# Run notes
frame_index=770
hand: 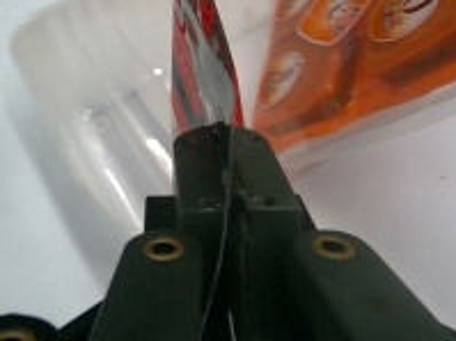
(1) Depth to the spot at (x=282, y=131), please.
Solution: That's 27.6 centimetres.
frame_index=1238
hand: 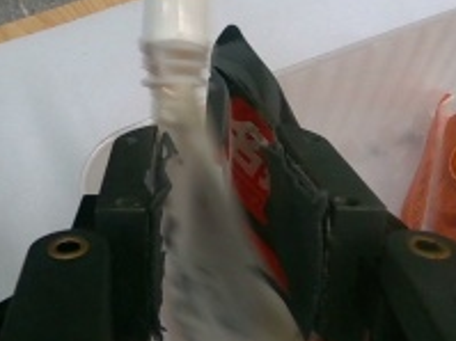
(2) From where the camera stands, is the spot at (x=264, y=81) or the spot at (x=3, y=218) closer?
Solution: That's the spot at (x=264, y=81).
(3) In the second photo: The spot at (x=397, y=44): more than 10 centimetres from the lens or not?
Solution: yes
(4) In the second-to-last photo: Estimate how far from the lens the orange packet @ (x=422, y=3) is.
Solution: Close to 21.9 centimetres.
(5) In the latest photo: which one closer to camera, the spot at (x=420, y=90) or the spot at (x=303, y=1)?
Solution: The spot at (x=420, y=90) is nearer.
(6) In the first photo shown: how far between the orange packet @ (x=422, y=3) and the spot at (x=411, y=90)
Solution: Roughly 3.8 centimetres in a straight line.
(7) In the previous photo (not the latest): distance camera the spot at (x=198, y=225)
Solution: Around 8.2 centimetres.
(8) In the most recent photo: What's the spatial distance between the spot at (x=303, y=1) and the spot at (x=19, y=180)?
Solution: Straight line: 23.2 centimetres.
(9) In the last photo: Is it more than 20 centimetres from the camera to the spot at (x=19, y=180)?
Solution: yes
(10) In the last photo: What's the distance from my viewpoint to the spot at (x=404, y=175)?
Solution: Approximately 29.6 centimetres.
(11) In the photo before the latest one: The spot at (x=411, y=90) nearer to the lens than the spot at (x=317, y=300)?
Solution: no
